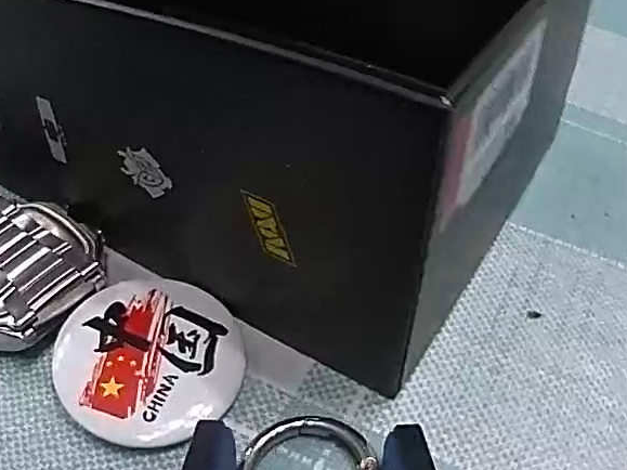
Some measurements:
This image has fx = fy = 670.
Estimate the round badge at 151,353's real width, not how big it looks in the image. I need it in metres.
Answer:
About 0.042 metres
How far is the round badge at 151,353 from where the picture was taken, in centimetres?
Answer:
About 13.9 centimetres
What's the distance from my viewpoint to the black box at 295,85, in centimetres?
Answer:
About 10.0 centimetres
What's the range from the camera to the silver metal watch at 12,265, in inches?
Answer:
About 5.7 inches
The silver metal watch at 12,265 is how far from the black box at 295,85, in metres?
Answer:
About 0.085 metres
